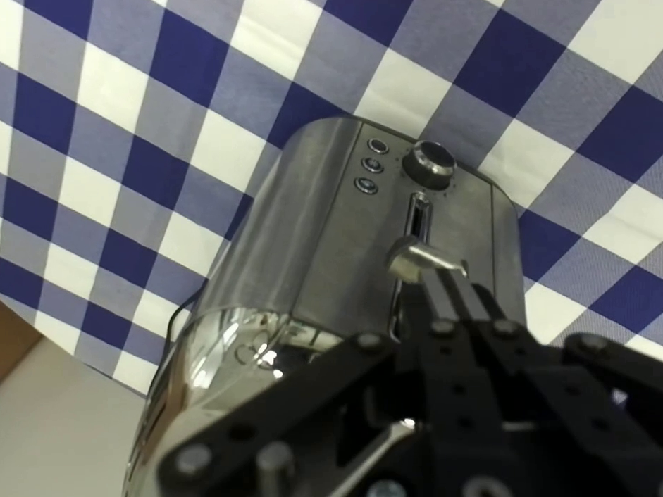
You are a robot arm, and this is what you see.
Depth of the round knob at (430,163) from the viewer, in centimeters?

I'd estimate 25.9cm.

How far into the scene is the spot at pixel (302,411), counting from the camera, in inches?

Roughly 3.8in from the viewpoint.

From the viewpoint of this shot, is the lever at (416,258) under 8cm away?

Nope.

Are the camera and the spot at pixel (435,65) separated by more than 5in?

Yep.

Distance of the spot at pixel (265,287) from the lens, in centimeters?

19.6cm or so.

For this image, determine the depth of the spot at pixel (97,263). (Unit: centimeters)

It's roughly 41.9cm from the lens.

